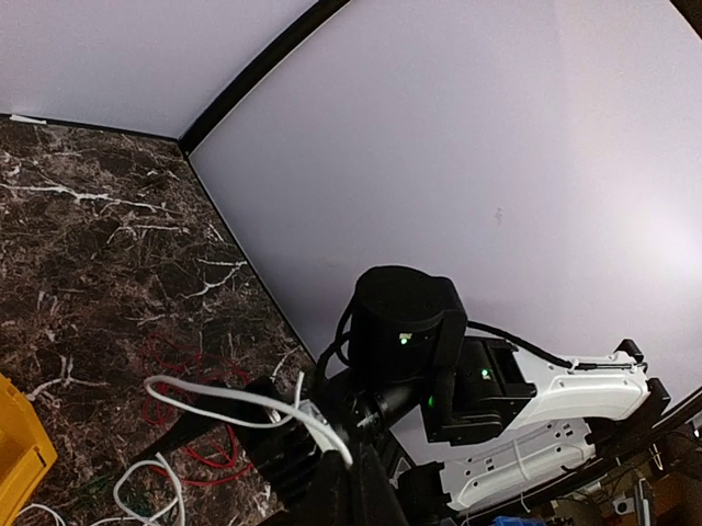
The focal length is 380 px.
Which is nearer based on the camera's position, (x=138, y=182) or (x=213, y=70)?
(x=138, y=182)

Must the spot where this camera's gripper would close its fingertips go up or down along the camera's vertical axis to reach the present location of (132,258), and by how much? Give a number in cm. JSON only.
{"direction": "up", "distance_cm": 6.2}

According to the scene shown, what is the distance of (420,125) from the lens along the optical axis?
1.960 ft

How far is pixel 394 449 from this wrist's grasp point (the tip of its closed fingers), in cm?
64.7

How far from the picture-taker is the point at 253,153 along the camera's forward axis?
0.713 m

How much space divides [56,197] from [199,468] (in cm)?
36.8

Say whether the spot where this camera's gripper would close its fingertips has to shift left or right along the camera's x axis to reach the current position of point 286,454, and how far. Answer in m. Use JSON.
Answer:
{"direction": "left", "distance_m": 0.024}

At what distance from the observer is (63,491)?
0.704 ft

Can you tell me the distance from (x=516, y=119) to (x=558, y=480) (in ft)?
2.176

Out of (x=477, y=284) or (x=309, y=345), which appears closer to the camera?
(x=477, y=284)

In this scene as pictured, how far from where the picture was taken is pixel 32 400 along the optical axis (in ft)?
0.785

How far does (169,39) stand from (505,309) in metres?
0.707

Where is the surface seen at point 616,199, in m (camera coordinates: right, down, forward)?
(0.451, -0.106, 0.498)

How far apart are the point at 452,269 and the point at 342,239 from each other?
19.9cm

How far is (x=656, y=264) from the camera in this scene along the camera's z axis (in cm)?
48.4

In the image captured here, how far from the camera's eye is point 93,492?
0.237 m

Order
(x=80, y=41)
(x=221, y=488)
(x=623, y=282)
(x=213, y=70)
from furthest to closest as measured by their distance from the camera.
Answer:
(x=213, y=70) → (x=623, y=282) → (x=80, y=41) → (x=221, y=488)

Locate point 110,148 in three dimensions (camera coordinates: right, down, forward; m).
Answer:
(-0.374, -0.187, 0.509)

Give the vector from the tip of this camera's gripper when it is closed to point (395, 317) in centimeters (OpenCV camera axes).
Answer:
(2.8, -2.4, 11.7)

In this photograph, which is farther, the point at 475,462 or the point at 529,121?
the point at 529,121

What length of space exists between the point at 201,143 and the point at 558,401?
79.0 centimetres

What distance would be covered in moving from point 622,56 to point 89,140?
89.1 centimetres

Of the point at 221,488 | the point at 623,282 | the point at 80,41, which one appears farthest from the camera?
the point at 623,282

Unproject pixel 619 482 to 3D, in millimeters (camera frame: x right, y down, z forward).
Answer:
(603, 475, 567)

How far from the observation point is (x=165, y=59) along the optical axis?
20.31 inches

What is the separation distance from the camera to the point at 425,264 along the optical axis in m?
0.626

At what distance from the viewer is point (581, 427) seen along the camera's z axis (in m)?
0.352
